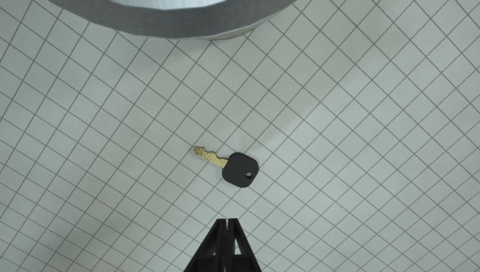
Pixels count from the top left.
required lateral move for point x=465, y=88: right
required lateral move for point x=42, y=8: left
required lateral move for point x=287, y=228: right
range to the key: 16.6 cm
